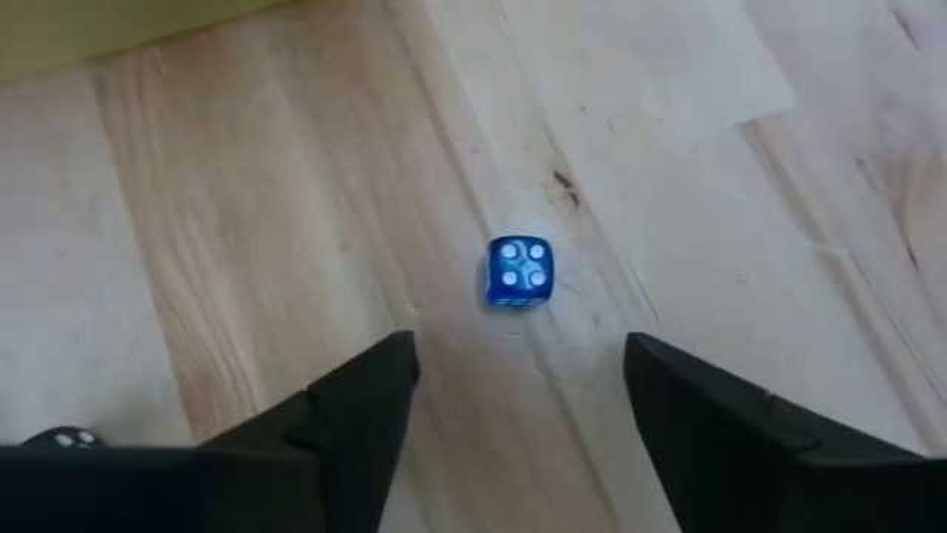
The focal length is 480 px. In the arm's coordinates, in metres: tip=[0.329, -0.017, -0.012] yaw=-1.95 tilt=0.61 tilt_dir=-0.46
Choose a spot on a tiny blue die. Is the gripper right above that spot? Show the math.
Tiny blue die: pixel (520, 273)
Spot straight below the gripper: (519, 351)
Offset right in the picture ≈ -0.001 m
Offset up in the picture ≈ 0.016 m
Picture right, in the arm's axes = (cos(yaw), sin(yaw)) = (cos(-1.95), sin(-1.95)) = (-0.370, -0.929)
Picture up, in the arm's axes = (-sin(yaw), cos(yaw)) = (0.929, -0.370)
Move = offset right × picture right + offset up × picture up = -0.001 × (-0.370, -0.929) + 0.016 × (0.929, -0.370) = (0.015, -0.005) m
Goal = tip + move = (0.329, -0.017) + (0.015, -0.005) = (0.344, -0.022) m
Length of the move = √(0.015² + (-0.005)²) = 0.016 m
Lined up (within 0.02 m)? 0.016 < 0.02, so yes
